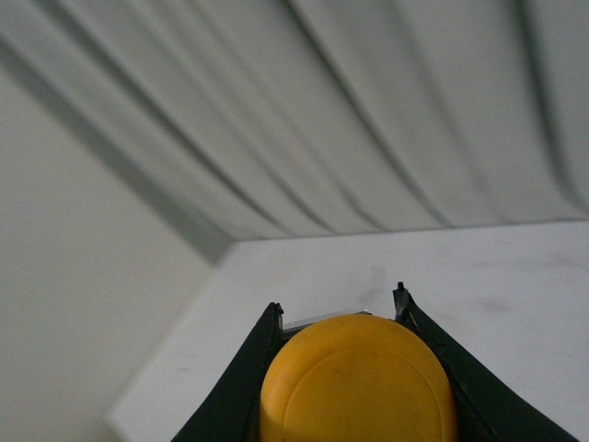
depth check: pixel x=520, y=61 vs pixel x=449, y=185, which is farther
Answer:
pixel x=449, y=185
depth check: pixel x=270, y=215 vs pixel x=499, y=98, which is farther
Answer:
pixel x=270, y=215
How far apart are pixel x=270, y=215 and pixel x=520, y=61 in real space, point to point in centimeters? A rough figure will do. Leave out the unit.
Answer:
51
how far is pixel x=293, y=19 from pixel x=554, y=383 in real life
Use centimeters. A rough figure will do. Leave out the unit.
Answer:
42
Please verify whether the lens is less than 29 centimetres from pixel x=293, y=19.
Answer:
No.
What is the distance between the camera and pixel x=363, y=29 in centimeters? A rough figure will do. Leave out the unit.
Answer:
34
